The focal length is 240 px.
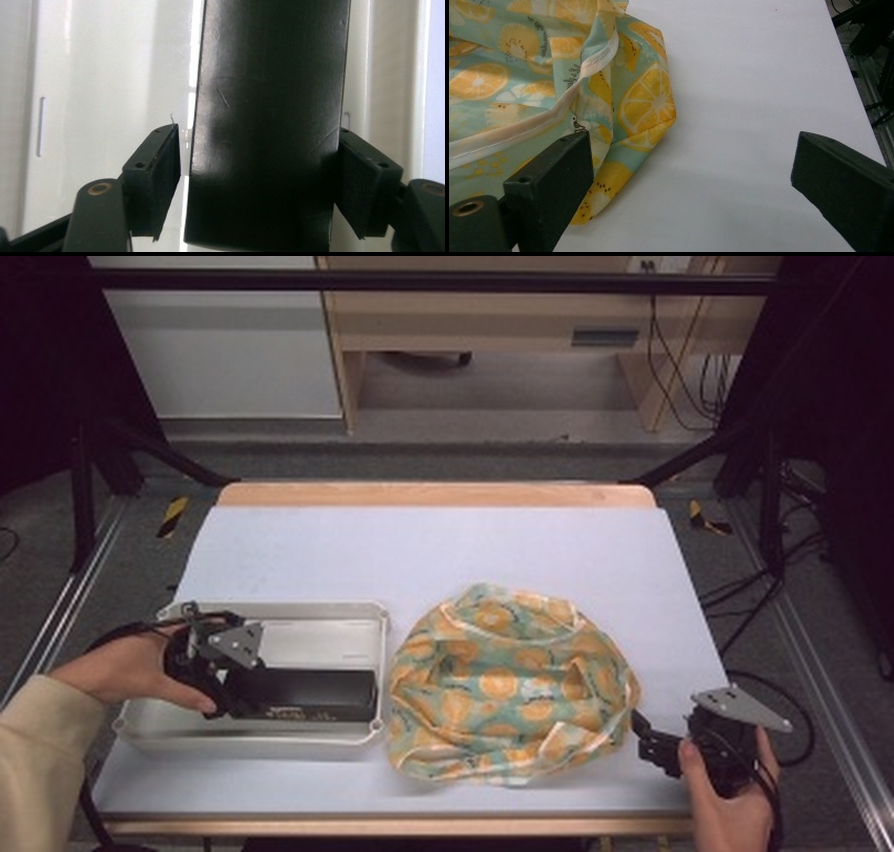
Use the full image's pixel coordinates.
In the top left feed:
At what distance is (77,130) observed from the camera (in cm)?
13.7

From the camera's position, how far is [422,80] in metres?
0.13

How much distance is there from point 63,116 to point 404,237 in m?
0.16

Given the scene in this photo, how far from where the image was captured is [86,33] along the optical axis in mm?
138

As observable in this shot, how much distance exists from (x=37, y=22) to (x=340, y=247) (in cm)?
21.3

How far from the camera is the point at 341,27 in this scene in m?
0.07

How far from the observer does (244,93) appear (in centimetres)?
7.3

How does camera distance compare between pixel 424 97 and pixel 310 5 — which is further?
pixel 424 97

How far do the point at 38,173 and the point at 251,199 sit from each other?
134 millimetres

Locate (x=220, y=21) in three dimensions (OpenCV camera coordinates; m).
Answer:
(-0.001, -0.032, 0.074)

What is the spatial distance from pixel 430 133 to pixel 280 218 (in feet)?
0.37

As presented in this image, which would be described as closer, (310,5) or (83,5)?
(310,5)

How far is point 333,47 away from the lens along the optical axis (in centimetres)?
7.4

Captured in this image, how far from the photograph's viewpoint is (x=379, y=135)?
12.8cm

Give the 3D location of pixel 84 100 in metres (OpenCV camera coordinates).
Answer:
(-0.080, -0.015, 0.137)

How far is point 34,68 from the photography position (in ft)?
0.45

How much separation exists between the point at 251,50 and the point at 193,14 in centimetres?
7.7

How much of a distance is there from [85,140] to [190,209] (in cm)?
9.5

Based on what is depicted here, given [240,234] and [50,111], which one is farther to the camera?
[50,111]

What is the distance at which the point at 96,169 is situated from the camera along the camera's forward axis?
13.6 centimetres

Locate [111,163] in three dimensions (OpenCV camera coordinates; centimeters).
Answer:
(-6.4, 2.1, 13.6)
